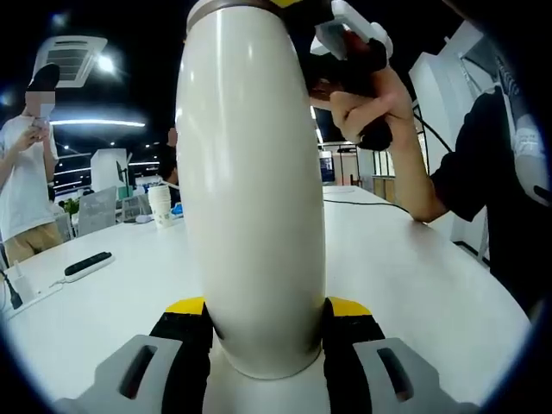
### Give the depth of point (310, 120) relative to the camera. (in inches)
2.9 inches

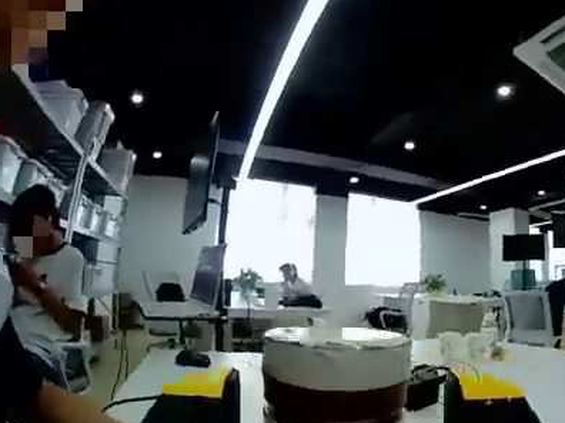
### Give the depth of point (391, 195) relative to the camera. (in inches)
203.5 inches

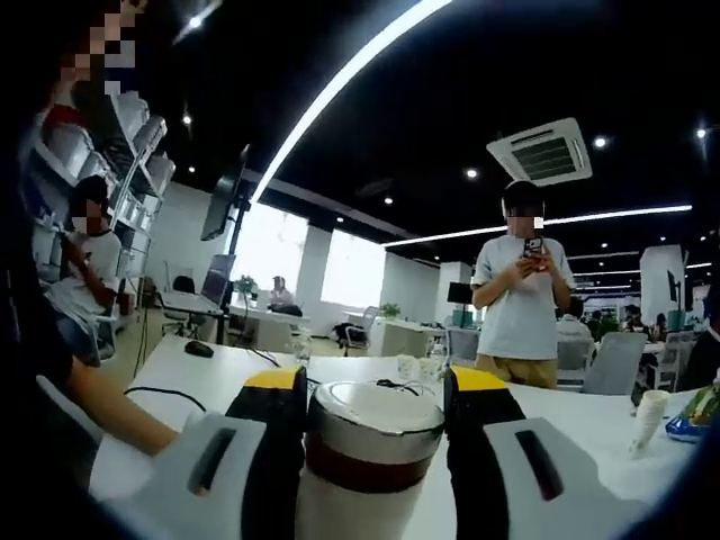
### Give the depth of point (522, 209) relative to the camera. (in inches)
38.2 inches

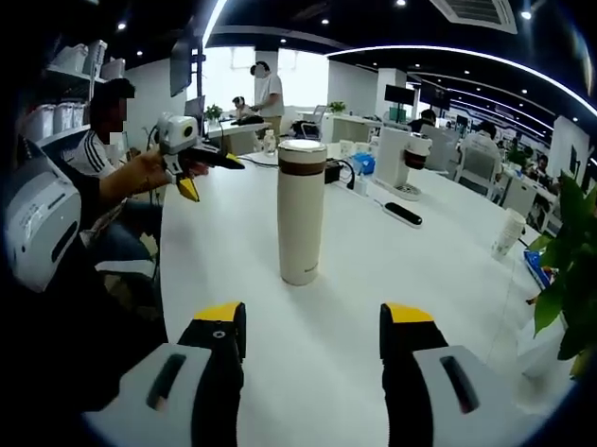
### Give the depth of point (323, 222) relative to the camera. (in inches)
19.4 inches

